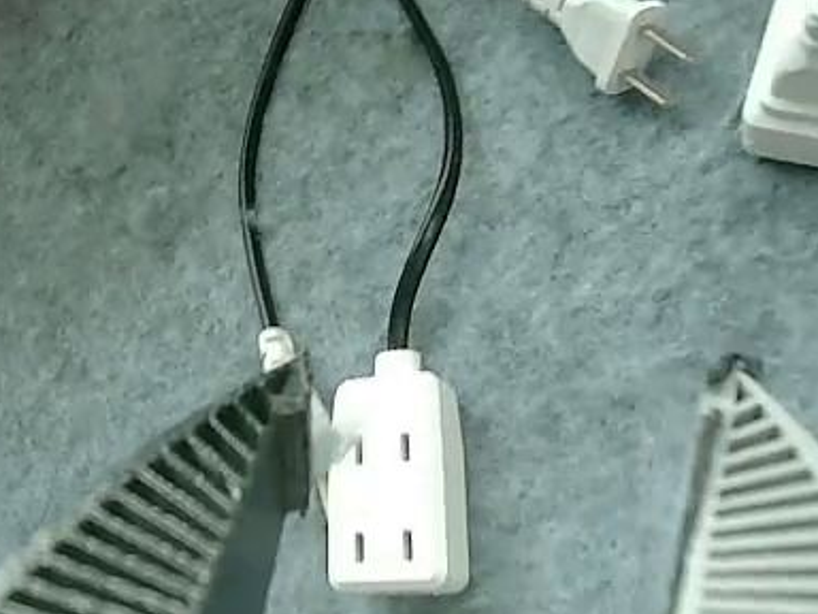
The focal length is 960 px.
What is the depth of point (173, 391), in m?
0.283
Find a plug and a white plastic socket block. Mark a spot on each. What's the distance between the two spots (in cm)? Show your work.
Plug: at (612, 30), depth ≈ 23.5 cm
White plastic socket block: at (395, 489), depth ≈ 22.2 cm
Gap across the image ≈ 12.1 cm
Depth gap = 23.5 - 22.2 = 1.3 cm
Straight-line distance = sqrt(gap across the image^2 + depth gap^2) = sqrt(12.1^2 + 1.3^2) = 12.2 cm
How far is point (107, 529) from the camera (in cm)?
9.5
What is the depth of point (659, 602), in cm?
20.9
